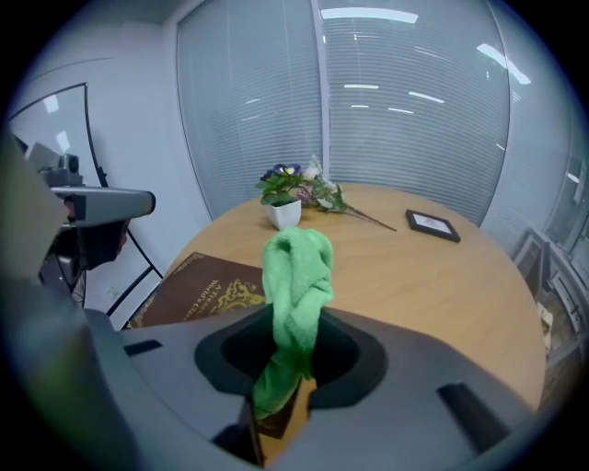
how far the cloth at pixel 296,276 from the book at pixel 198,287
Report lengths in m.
0.143 m

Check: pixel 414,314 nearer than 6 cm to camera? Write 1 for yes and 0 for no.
0

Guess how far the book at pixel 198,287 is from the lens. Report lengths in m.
0.152 m

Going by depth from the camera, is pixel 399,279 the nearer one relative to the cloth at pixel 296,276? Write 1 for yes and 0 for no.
0

